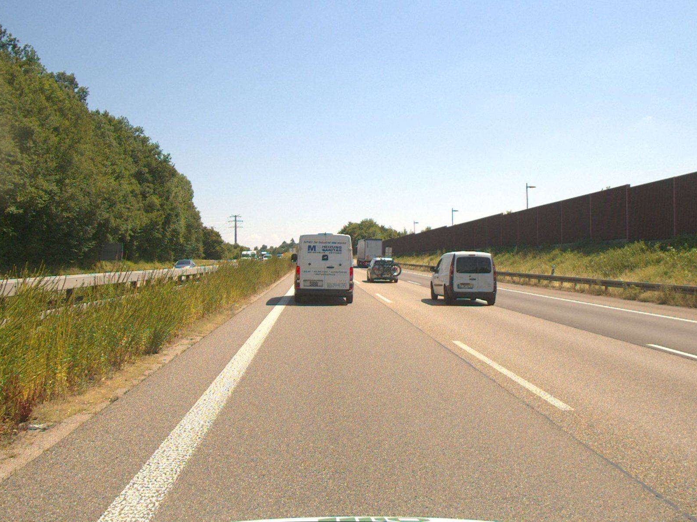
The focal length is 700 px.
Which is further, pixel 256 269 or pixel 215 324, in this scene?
pixel 256 269

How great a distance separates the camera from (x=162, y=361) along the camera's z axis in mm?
10523

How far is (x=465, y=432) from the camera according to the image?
20.6 feet

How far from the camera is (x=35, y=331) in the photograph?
24.0 feet

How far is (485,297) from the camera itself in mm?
24079

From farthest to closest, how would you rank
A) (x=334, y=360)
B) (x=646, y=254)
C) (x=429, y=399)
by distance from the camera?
(x=646, y=254) > (x=334, y=360) > (x=429, y=399)

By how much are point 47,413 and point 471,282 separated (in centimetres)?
1804

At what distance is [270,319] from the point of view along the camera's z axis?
17.4m

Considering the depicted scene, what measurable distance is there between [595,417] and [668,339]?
8.31 meters

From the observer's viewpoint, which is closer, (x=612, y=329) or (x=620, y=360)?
(x=620, y=360)

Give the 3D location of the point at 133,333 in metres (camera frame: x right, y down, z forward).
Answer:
(-3.07, 0.99, 10.04)

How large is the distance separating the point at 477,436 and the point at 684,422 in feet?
7.50

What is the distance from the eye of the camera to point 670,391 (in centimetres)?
858

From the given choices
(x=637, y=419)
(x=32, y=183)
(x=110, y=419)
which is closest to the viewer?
(x=110, y=419)

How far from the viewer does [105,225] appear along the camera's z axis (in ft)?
255

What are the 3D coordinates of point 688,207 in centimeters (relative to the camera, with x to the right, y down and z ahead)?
(1924, -288, 4017)

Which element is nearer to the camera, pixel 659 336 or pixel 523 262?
pixel 659 336

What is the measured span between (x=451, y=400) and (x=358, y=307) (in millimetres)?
14207

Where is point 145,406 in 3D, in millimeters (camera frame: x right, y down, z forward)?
(-2097, 1434, 7246)

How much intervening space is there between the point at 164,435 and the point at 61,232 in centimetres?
5733

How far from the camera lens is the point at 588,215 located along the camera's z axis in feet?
177

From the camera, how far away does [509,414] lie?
7055 millimetres

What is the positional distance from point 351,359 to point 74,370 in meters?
4.12
